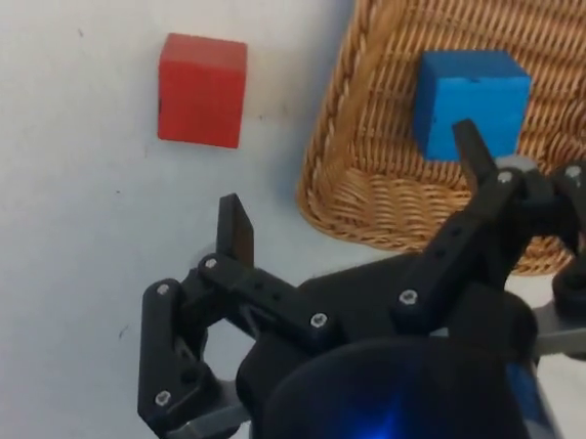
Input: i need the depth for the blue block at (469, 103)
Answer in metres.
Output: Maybe 0.341 metres.
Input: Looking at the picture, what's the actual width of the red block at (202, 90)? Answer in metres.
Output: About 0.048 metres.
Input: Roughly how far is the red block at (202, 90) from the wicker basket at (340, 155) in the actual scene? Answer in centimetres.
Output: I'd say 10.0 centimetres.
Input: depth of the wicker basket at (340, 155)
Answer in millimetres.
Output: Roughly 400 millimetres from the viewpoint.
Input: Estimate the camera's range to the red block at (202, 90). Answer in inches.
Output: That's 14.0 inches.
